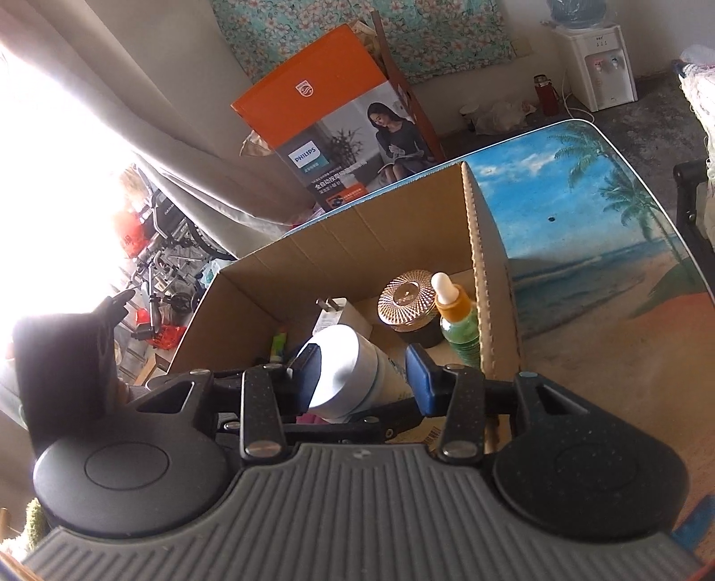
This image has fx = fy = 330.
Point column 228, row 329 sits 36.7 cm from the camera.
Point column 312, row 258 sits 34.1 cm from the camera.
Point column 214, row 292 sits 36.7 cm from the camera.
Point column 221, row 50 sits 131.1 cm from the camera.
